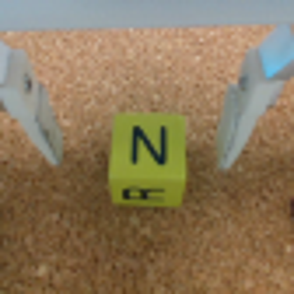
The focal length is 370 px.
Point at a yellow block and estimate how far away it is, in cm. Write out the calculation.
Position in the image: (148, 166)
Endpoints: (110, 159), (183, 159)
Apparent span = 183 - 110 = 73 px
Actual span ≈ 3.3 cm
Distance = focal length · actual span / apparent span = 370 · 3.3 / 73 = 16.7 cm
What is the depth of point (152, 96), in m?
0.22
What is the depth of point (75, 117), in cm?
21.5
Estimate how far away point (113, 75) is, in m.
0.23
